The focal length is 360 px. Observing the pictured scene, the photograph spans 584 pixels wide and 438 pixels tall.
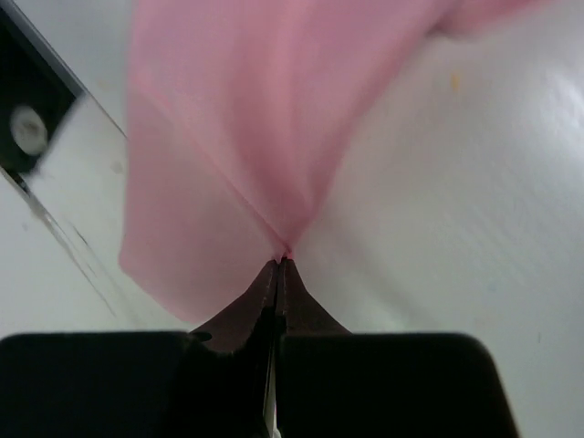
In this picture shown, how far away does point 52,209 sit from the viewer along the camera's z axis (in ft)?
0.81

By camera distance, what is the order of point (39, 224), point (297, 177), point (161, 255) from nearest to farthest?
1. point (297, 177)
2. point (161, 255)
3. point (39, 224)

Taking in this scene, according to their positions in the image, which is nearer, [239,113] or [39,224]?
[239,113]

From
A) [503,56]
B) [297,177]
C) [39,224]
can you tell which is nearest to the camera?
[503,56]

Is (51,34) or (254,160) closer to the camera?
(254,160)

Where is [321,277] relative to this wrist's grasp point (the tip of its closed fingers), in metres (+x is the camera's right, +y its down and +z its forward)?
(0.019, 0.010, 0.036)

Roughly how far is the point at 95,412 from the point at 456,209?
15.8 cm

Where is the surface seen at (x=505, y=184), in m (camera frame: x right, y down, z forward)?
(0.089, -0.016, 0.151)

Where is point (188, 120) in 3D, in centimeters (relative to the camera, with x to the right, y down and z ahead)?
(-5.8, -5.5, 19.7)

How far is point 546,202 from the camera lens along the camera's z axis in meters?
0.15

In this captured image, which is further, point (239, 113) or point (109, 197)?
point (109, 197)

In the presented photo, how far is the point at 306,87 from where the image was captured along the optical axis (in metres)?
0.17

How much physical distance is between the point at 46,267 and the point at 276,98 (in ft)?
0.69

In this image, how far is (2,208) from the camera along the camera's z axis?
266 mm

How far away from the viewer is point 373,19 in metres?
0.15

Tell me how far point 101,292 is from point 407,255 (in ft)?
0.65

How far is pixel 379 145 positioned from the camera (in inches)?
6.55

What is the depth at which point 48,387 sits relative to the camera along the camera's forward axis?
0.101 ft

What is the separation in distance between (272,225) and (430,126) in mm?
90

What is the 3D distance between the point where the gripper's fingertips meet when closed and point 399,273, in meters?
0.06

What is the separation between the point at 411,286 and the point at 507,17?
0.12 meters

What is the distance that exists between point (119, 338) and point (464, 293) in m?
0.16

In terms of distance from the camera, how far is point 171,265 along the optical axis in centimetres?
21.9

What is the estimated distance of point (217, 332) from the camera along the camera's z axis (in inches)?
3.03

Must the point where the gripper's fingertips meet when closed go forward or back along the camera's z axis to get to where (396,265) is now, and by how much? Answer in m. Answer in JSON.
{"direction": "forward", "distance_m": 0.022}

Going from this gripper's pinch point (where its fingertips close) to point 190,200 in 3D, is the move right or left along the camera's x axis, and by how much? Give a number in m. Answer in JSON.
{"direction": "left", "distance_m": 0.054}

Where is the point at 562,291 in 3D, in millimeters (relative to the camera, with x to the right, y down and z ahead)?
(112, 29, 149)
